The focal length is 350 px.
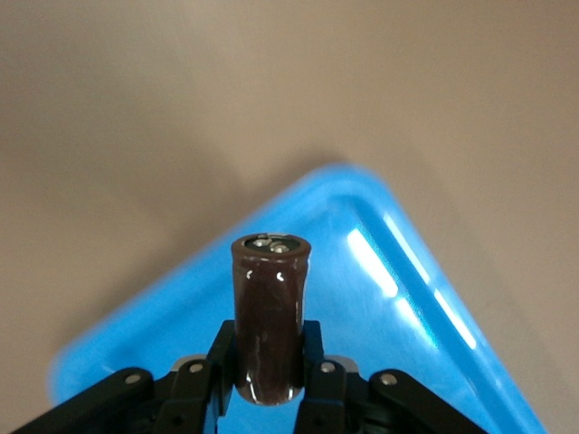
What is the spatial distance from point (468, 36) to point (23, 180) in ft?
1.051

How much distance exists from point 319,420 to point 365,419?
2.8 cm

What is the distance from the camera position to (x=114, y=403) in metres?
0.098

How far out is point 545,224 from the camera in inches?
10.23

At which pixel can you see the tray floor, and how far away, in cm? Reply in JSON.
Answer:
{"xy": [397, 308], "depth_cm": 26.2}

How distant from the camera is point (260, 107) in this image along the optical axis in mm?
239

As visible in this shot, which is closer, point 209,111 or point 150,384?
point 150,384

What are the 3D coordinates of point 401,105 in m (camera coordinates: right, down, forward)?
(0.076, -0.080, 0.242)

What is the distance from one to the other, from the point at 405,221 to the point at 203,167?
0.461ft

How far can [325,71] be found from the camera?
23.7cm

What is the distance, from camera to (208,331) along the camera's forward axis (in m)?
0.258

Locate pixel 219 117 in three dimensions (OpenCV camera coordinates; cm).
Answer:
(-5.0, -7.1, 23.8)

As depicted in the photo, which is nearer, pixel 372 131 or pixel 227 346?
pixel 227 346

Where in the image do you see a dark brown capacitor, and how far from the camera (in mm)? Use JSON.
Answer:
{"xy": [269, 311], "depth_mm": 128}

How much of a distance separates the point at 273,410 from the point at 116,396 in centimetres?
19.9

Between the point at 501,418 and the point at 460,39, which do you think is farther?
the point at 501,418

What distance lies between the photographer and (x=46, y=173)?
23.9cm

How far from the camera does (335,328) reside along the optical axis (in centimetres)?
26.2

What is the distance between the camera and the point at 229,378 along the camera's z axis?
5.29 inches
